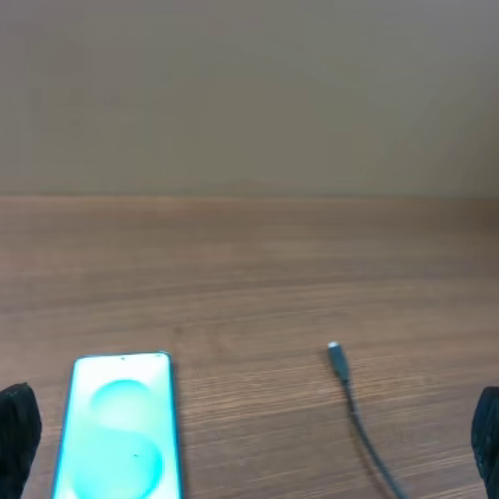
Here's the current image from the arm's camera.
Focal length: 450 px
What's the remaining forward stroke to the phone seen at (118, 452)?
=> 11.5 cm from the fingertips.
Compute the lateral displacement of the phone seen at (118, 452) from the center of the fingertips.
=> Just about 8.6 cm left.
